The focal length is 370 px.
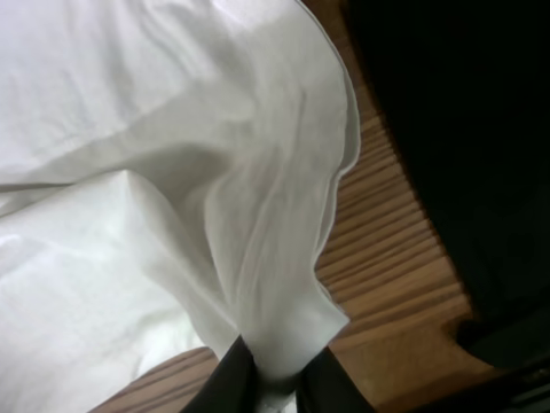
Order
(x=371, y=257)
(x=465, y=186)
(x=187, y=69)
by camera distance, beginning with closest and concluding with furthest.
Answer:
(x=187, y=69) → (x=465, y=186) → (x=371, y=257)

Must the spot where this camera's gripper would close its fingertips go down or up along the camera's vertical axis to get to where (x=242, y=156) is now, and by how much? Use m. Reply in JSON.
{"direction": "up", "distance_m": 0.063}

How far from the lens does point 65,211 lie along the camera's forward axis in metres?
0.221

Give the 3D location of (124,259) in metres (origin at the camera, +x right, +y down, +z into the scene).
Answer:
(-0.095, 0.034, 0.236)

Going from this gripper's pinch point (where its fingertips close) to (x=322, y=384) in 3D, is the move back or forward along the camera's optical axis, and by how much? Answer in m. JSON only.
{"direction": "back", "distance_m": 0.033}

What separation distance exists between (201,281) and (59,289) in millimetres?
95

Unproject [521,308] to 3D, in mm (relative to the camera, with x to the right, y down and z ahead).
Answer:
(170, 70, 252)

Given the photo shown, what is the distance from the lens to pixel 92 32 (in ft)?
0.643

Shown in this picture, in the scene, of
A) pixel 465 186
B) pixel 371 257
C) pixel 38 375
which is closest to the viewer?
pixel 465 186

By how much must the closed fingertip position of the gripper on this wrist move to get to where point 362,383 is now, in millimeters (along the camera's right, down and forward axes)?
(67, 102, 189)

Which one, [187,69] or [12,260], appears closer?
[187,69]

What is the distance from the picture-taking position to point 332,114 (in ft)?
0.688

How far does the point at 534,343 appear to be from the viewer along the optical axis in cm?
25.6

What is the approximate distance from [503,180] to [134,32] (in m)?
0.229

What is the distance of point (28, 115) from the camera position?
0.212m

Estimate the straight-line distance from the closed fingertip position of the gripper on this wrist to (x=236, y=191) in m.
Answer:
0.132

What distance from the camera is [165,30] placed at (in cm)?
19.4

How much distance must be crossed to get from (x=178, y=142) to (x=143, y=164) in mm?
25

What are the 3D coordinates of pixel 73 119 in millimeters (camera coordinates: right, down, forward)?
(-115, -49, 212)

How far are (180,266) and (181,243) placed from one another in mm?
15

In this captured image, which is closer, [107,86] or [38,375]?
[107,86]

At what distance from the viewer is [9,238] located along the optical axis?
230 millimetres

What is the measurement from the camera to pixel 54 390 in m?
0.282

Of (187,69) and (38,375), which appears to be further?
(38,375)

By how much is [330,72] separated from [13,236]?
0.704 ft

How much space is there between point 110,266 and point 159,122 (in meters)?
0.099

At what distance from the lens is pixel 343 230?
239mm
